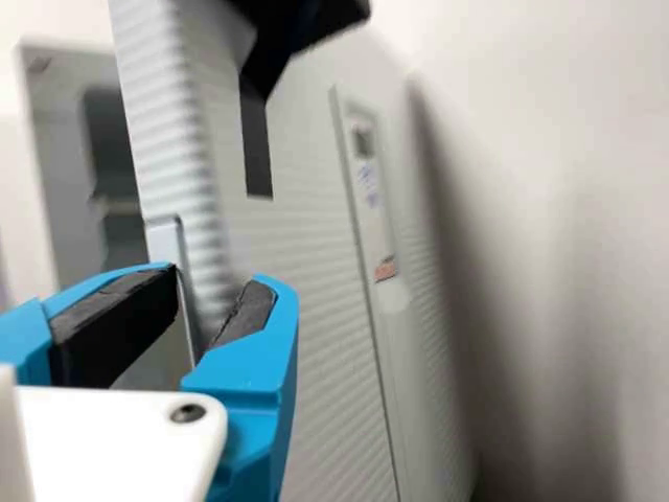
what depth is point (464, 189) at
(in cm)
39.8 centimeters

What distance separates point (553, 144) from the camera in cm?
38.3 centimeters

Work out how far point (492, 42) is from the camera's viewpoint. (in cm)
39.7 centimeters

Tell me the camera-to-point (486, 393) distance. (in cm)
39.7 centimeters

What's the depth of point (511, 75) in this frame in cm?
39.3 centimeters

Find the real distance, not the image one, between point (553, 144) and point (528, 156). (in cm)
2.0 centimeters

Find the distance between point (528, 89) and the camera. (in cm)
38.9 centimeters

